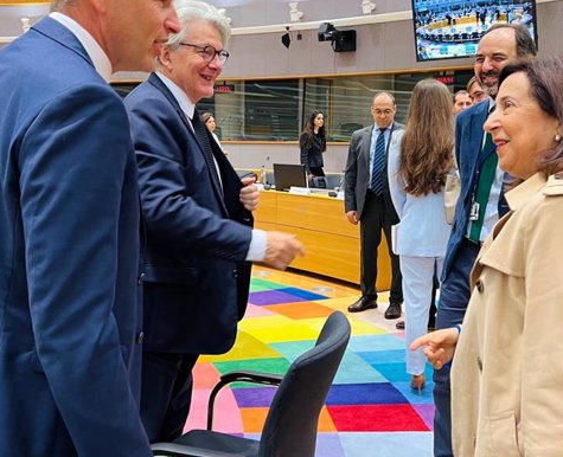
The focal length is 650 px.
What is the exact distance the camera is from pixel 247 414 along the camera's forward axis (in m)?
3.64

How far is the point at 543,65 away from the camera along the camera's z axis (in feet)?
4.83

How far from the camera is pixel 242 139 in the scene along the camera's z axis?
12188 millimetres

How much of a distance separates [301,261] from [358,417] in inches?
140

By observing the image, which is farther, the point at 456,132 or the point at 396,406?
the point at 396,406

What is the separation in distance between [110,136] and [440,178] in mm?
2992

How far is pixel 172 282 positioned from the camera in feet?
6.87

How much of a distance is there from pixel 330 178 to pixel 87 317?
7427mm

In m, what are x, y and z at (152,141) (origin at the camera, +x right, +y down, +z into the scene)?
(-0.40, -0.27, 2.02)

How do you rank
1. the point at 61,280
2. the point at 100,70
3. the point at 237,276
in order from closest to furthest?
the point at 61,280
the point at 100,70
the point at 237,276

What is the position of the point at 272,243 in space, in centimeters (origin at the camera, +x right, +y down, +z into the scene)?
(-3, 4, 199)

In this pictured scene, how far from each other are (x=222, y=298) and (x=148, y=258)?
27 cm

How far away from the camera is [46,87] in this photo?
107 centimetres

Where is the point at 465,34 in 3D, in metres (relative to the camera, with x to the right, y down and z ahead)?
(2.48, -2.61, 8.61)

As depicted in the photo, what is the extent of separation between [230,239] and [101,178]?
0.94 m

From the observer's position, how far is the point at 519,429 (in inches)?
51.3

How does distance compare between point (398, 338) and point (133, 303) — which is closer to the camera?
point (133, 303)

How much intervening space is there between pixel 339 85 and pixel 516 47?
29.2ft

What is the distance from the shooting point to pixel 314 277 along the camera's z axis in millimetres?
7110

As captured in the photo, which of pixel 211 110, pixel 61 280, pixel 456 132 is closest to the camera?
pixel 61 280

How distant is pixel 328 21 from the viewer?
34.8ft

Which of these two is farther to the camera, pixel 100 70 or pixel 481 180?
pixel 481 180

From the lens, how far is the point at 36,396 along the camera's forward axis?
111cm
